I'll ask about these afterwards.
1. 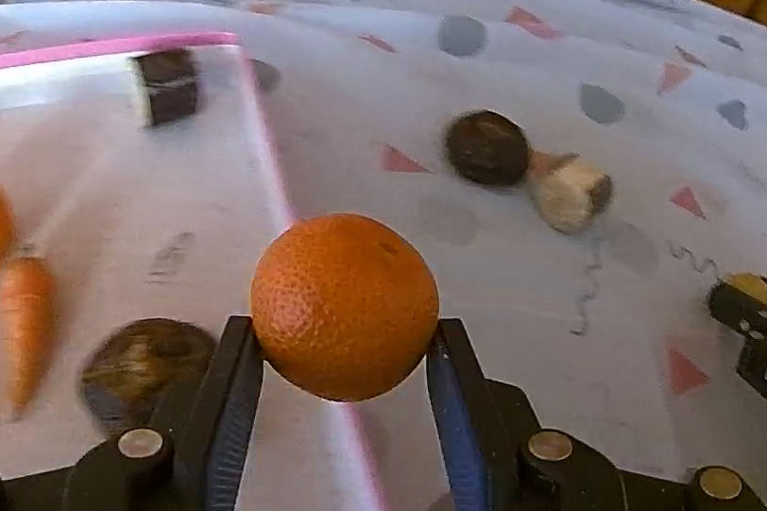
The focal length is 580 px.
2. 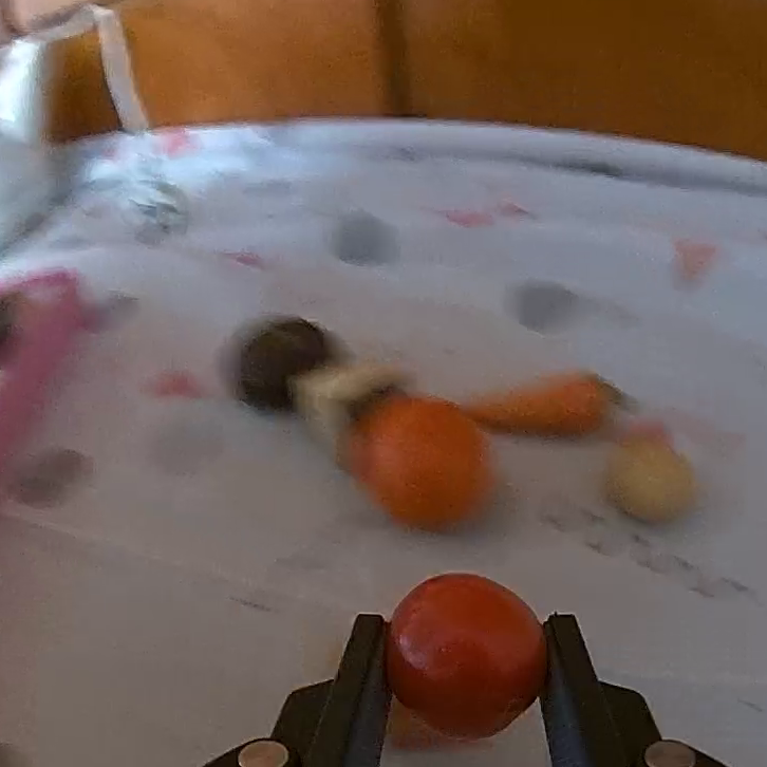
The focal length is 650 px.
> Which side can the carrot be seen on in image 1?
left
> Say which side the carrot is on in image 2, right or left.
right
